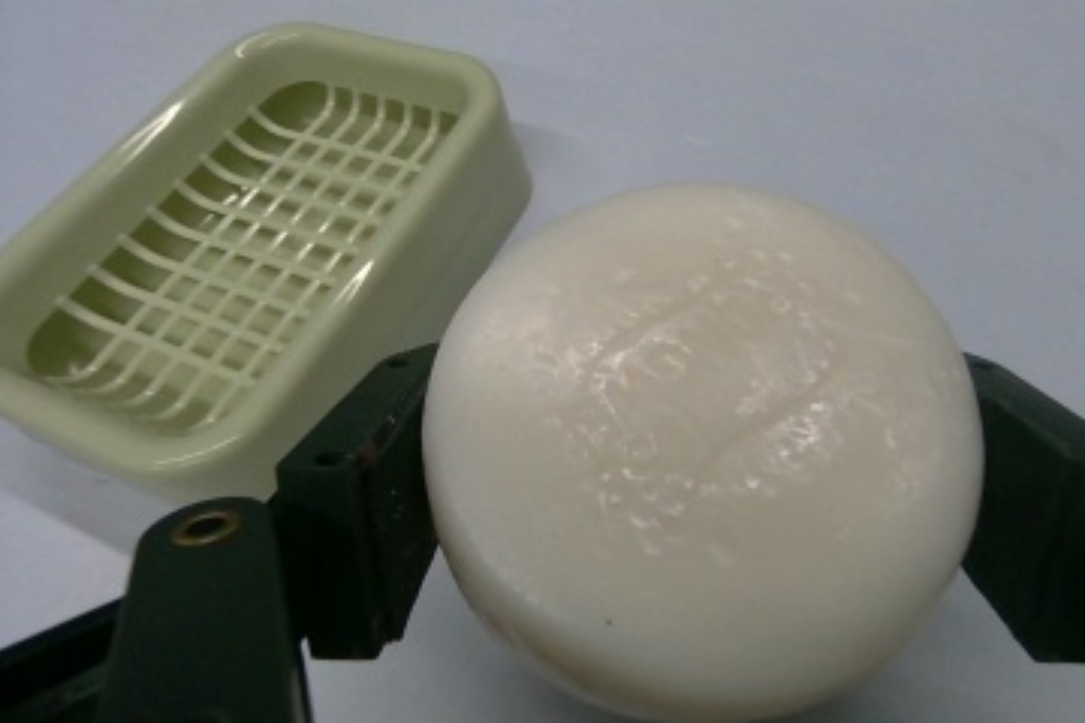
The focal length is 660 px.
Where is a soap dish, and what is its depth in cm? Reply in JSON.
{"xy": [260, 251], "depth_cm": 15.8}
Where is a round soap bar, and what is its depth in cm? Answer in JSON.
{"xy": [703, 429], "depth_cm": 6.2}
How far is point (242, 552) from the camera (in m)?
0.061
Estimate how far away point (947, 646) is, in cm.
12.1
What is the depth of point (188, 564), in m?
0.059
